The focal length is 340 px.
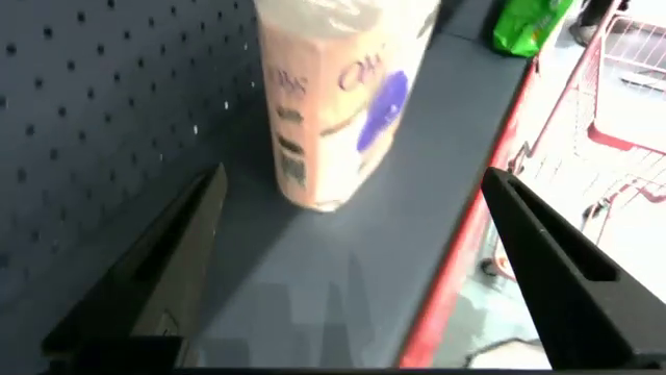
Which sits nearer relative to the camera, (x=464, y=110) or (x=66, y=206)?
(x=66, y=206)

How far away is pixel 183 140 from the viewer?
0.372 metres

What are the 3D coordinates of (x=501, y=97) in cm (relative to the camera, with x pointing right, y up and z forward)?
(20.7, 11.8, 41.7)

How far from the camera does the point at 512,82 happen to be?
435 millimetres

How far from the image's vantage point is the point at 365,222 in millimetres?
324

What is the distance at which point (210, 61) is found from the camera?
360 millimetres

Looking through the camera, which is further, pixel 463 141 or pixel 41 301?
pixel 463 141

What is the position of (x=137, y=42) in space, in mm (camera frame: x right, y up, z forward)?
(-172, 135, 303)

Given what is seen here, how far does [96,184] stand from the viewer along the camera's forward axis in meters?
0.316

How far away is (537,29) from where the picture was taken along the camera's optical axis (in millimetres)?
465

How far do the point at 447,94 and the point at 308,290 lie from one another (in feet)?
0.973

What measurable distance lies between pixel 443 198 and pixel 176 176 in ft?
0.920

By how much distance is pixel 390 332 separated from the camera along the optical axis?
266 mm

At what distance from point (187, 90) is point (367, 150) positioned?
20.0 cm

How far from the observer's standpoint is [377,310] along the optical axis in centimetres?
27.7

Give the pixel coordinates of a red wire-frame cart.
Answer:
(630, 124)

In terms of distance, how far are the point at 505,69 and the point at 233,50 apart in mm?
348

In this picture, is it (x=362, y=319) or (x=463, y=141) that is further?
(x=463, y=141)
